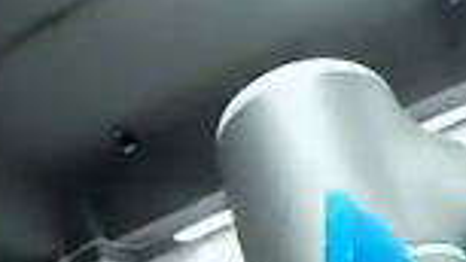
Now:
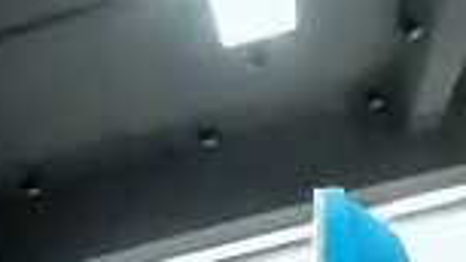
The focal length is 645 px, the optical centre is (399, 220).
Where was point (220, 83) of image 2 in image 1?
[292, 10]
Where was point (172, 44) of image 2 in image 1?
out of view
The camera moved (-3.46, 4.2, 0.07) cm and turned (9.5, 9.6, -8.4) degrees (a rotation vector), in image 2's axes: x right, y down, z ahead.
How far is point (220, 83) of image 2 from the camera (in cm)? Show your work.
In image 1: (292, 10)
Lens distortion: too large to triangulate
Depth by eye ~ 393.6 cm
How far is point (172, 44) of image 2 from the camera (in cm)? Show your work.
In image 1: out of view, so can't triangulate
Depth by eye ~ 340.4 cm
